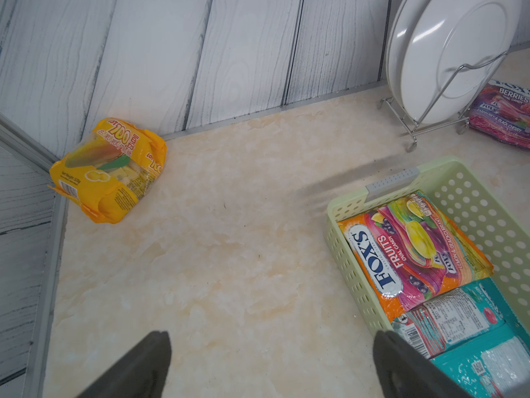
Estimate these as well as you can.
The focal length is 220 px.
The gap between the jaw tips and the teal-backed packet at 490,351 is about three hundred twenty-three millimetres.
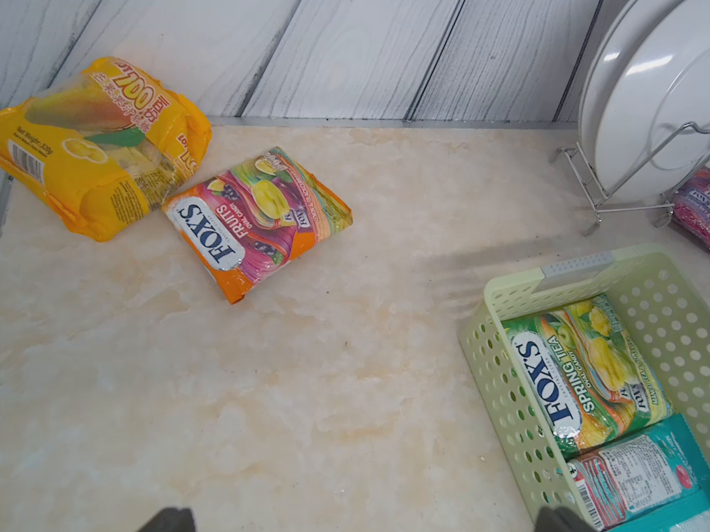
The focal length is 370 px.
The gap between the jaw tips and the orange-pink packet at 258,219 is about three hundred twenty-nine millimetres.
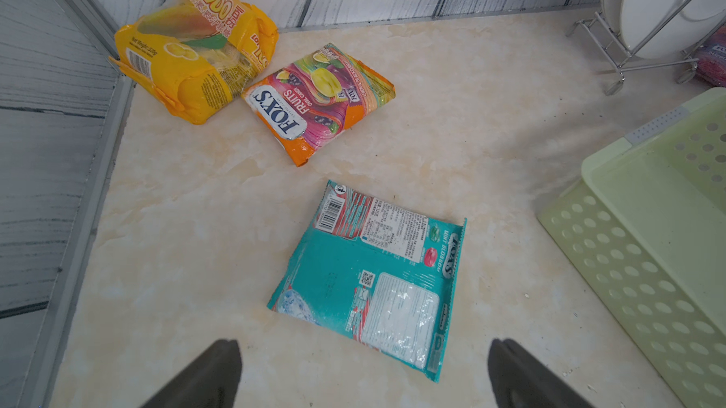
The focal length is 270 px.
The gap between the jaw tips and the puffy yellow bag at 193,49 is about three hundred sixty-four millimetres.
